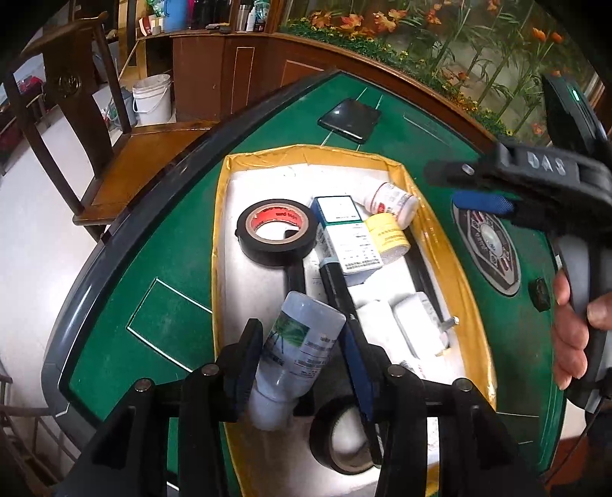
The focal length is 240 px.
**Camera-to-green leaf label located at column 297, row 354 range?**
10.1 centimeters

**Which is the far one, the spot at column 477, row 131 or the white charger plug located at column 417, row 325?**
the spot at column 477, row 131

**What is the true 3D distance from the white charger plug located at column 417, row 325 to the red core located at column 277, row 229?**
13.3 centimeters

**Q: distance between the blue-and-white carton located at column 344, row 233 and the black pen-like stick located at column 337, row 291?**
4.6 centimeters

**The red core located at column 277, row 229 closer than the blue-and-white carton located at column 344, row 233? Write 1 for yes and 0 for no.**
0

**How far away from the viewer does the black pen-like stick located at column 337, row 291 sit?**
14.5 centimeters

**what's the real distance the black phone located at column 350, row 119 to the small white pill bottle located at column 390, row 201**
20.8 centimeters

